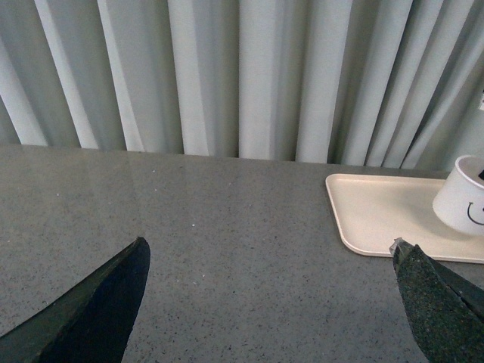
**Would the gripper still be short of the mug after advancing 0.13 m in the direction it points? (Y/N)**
Y.

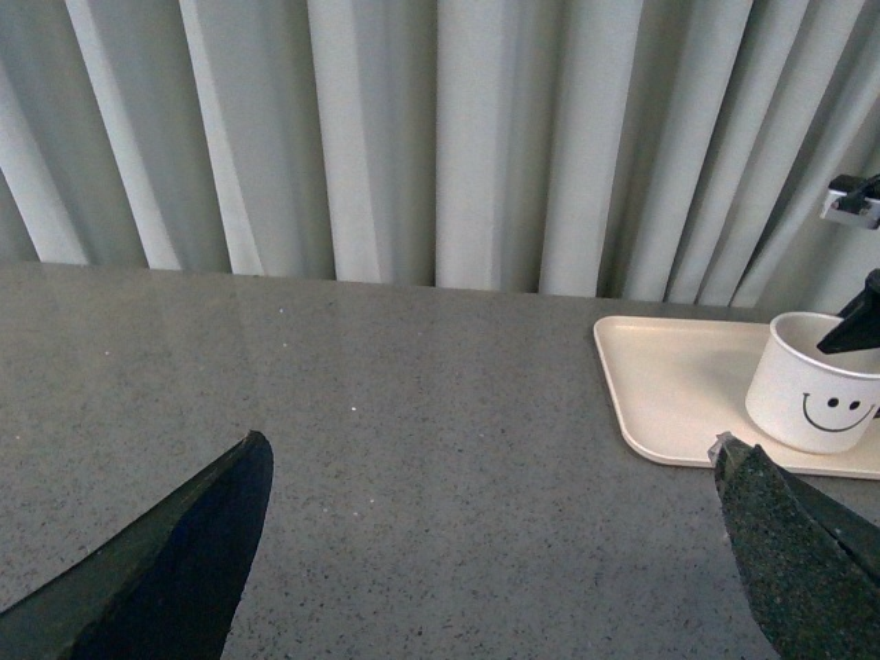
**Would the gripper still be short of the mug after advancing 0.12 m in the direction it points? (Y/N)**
Y.

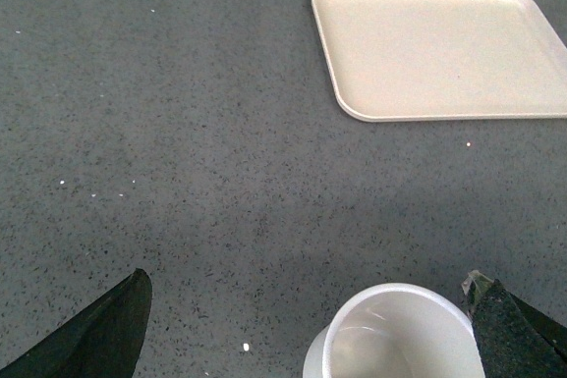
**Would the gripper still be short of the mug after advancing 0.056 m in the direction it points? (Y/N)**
Y.

